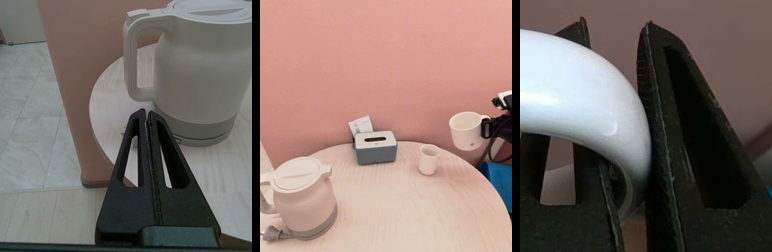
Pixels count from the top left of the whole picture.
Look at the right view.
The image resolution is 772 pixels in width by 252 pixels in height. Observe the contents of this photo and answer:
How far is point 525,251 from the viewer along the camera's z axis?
0.245ft

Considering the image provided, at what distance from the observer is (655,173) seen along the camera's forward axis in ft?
0.30

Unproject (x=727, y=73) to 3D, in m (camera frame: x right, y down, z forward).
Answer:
(0.068, -0.046, 0.474)

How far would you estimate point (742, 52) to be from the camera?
446mm

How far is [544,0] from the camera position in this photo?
0.38 m

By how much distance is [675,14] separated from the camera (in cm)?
40.0

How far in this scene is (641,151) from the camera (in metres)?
0.09

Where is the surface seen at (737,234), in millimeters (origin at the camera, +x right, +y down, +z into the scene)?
(13, 15, 81)

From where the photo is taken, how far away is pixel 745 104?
522mm

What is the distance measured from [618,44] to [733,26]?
8.9 cm

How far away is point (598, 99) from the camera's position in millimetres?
81

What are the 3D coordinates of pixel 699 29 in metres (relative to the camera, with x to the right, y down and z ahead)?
(0.040, -0.074, 0.418)

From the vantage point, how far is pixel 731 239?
0.08 metres
